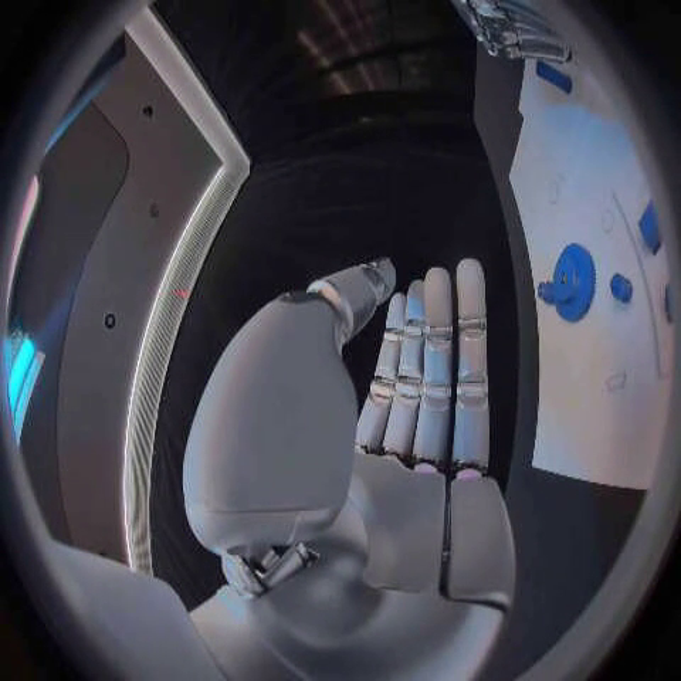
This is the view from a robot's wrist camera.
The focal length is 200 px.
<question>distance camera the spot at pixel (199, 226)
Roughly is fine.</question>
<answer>908mm</answer>
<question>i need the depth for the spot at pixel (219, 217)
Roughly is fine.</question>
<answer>956mm</answer>
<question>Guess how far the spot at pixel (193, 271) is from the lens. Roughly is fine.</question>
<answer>942mm</answer>
